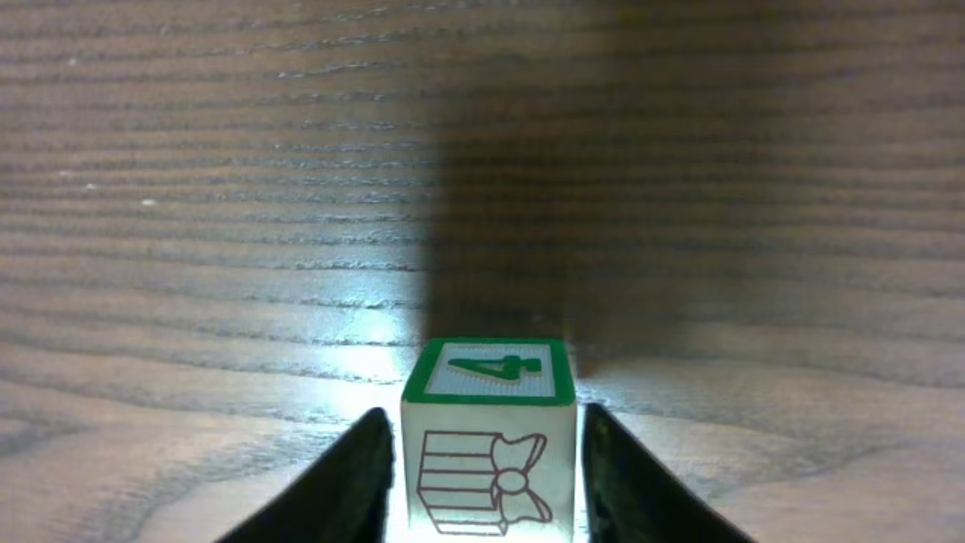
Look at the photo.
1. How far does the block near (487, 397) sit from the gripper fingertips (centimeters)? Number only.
1.7
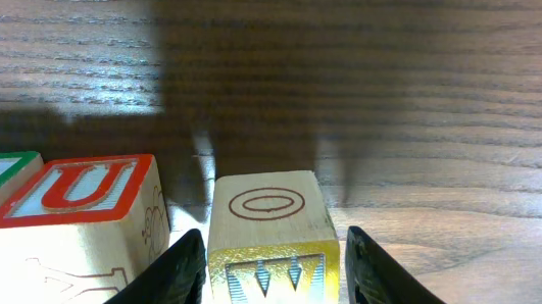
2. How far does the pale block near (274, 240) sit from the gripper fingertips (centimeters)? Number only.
2.3
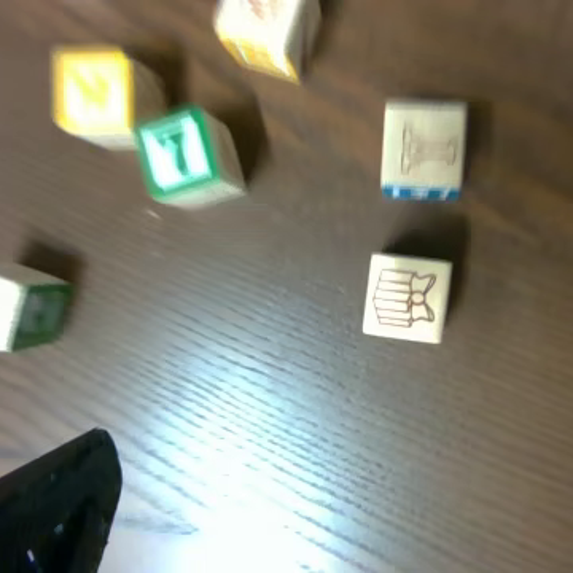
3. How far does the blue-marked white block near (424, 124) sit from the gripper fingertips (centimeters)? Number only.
13.4
